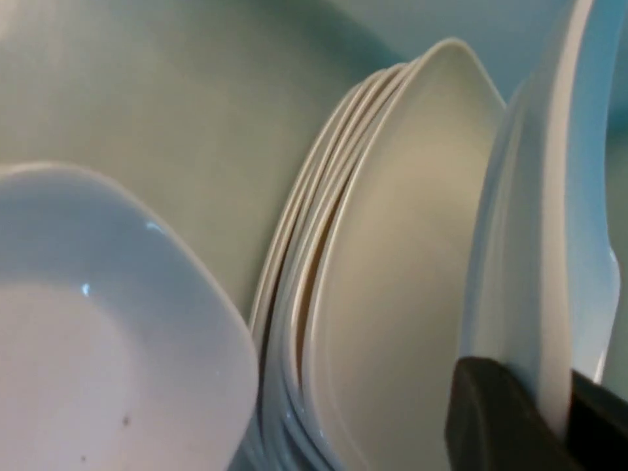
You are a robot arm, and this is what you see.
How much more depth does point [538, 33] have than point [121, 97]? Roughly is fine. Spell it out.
Thirteen centimetres
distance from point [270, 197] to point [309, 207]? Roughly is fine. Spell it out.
Five centimetres
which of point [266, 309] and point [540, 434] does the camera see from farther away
Point [266, 309]
